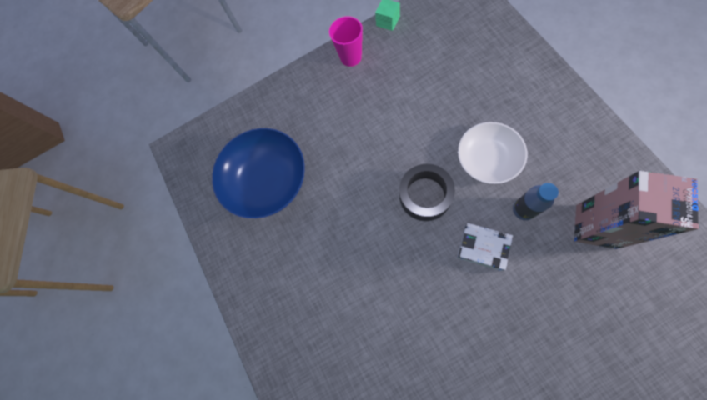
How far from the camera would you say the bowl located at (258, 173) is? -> 79.3 centimeters
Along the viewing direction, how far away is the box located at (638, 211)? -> 50.0 centimeters
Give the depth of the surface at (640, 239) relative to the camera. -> 58.1 centimeters
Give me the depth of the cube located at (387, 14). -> 82.1 centimeters
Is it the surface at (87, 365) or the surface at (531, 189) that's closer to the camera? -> The surface at (531, 189)
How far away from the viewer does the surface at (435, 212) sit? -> 67.8 centimeters
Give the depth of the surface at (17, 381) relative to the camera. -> 154.8 centimeters
